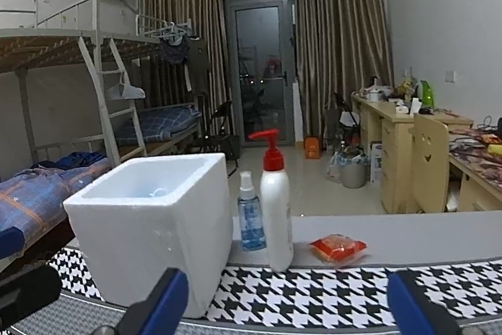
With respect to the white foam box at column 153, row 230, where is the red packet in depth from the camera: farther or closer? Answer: farther
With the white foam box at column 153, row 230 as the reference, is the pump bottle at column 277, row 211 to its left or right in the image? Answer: right
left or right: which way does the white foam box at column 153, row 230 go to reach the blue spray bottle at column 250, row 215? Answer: right
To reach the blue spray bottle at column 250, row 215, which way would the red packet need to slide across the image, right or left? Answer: left
